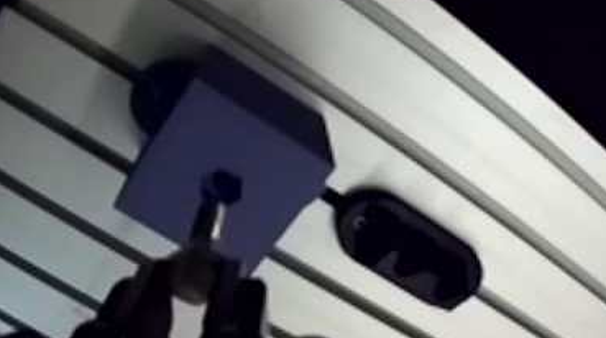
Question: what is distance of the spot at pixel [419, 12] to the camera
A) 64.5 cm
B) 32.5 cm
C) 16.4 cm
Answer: B

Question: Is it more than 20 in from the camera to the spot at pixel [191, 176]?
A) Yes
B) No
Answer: B

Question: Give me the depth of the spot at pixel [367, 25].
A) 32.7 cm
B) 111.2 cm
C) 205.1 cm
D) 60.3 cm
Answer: A

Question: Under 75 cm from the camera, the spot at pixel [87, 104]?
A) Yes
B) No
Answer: A

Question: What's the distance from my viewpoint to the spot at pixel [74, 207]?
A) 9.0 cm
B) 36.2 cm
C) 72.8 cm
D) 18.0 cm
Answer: B

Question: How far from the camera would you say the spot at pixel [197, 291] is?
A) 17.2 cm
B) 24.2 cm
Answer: A

